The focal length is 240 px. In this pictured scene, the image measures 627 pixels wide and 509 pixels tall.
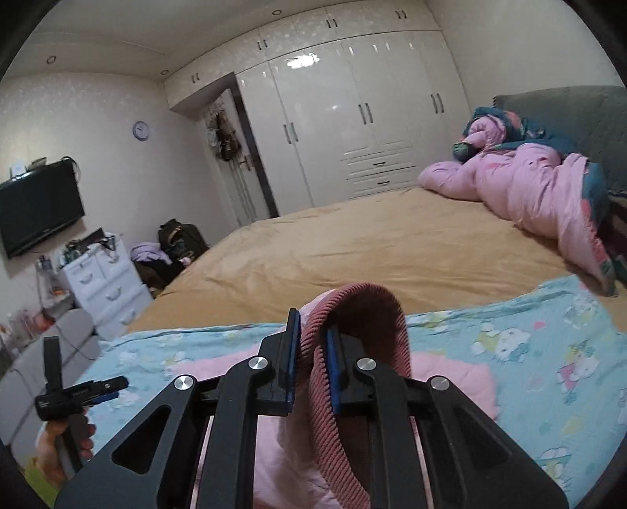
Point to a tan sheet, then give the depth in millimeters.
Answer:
(372, 243), 843 millimeters

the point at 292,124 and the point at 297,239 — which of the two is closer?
the point at 297,239

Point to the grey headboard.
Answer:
(579, 117)

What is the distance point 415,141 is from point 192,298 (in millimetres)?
2380

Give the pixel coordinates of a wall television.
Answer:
(39, 207)

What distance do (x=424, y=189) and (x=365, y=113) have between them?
121.3cm

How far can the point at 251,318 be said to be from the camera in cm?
60.6

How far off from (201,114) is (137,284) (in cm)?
257.9

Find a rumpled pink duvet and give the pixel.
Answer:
(528, 183)

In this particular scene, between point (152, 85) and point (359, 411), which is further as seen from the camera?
point (152, 85)

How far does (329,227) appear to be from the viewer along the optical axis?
1.15m

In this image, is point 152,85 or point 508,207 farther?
point 152,85

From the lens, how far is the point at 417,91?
1839mm

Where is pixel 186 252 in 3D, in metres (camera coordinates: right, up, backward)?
(-1.113, 0.046, -1.935)

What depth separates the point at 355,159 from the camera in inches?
89.60

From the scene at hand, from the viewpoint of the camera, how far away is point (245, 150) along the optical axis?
2.55 m

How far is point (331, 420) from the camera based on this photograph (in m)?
0.08

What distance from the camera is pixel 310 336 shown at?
0.321 ft

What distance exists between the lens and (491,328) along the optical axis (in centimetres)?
33.7

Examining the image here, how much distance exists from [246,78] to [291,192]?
143.6cm

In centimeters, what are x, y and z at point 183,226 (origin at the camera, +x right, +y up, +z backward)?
(-124.1, 30.0, -207.9)
